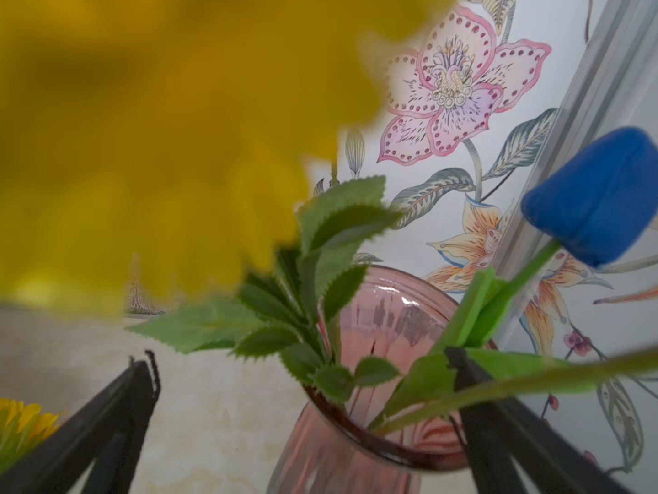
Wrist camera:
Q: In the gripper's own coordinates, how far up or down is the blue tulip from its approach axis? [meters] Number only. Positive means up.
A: 0.043
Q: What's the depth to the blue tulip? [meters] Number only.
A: 0.102
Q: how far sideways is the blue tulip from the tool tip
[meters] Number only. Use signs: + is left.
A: -0.097
